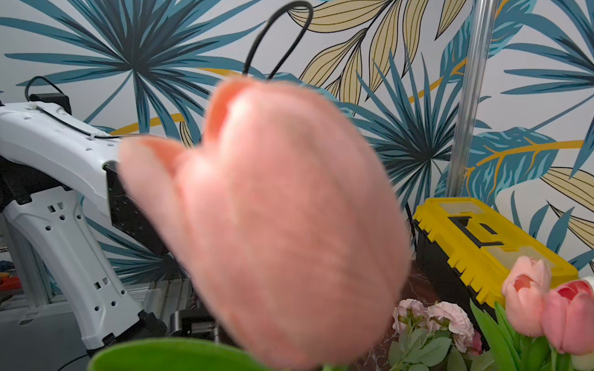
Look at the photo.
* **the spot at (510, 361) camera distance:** 246 mm.
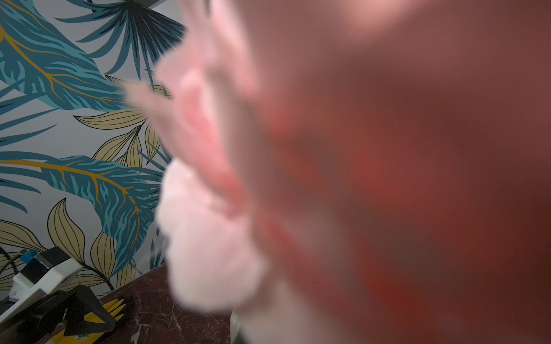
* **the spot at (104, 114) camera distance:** 643 mm.
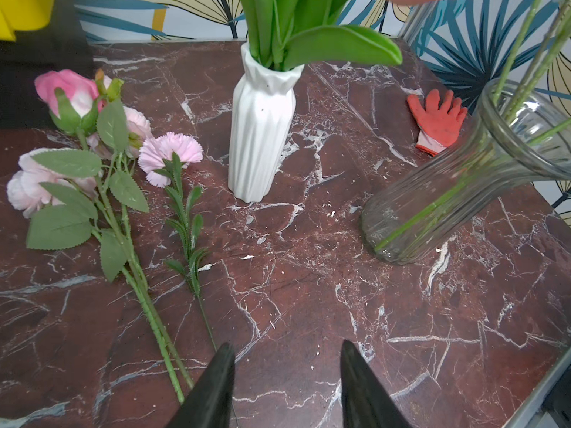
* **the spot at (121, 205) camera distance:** 307 mm.
